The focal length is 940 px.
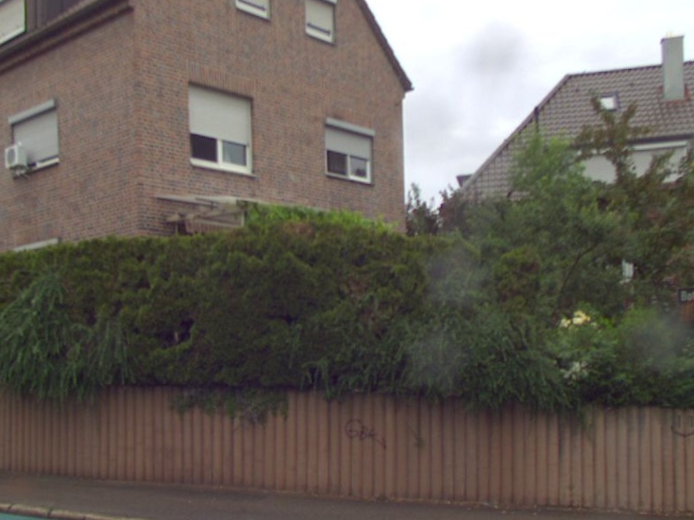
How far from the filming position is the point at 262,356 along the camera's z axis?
1444cm

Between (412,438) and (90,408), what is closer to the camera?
(412,438)

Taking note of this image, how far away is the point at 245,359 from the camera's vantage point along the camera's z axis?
14.6m

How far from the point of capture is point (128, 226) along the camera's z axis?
59.4 ft

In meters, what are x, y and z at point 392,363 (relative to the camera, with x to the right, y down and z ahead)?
(0.67, 1.52, 14.17)

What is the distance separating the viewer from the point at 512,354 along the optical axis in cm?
1405

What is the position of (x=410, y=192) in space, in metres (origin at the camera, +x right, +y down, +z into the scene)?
(1.84, -1.90, 29.02)

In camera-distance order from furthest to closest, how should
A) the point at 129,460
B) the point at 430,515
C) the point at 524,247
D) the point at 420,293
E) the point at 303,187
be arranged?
the point at 303,187
the point at 524,247
the point at 129,460
the point at 420,293
the point at 430,515

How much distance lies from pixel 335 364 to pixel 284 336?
88cm

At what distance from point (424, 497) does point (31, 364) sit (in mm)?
6851

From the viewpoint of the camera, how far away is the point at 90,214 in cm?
1899

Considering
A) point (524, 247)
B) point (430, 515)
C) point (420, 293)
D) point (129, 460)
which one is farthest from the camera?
point (524, 247)

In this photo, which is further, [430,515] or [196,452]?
[196,452]

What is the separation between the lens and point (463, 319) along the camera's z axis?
46.3 ft

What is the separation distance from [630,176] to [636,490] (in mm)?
12611

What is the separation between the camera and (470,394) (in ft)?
46.4

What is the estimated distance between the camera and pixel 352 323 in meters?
14.2

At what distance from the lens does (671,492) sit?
1434cm

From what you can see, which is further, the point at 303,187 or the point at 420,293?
the point at 303,187

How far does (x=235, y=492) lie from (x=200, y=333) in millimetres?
2498

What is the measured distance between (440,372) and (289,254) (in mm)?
2836

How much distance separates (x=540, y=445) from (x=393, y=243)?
12.1ft

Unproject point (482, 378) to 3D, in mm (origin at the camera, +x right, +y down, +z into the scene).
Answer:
(1977, 1713, 14049)
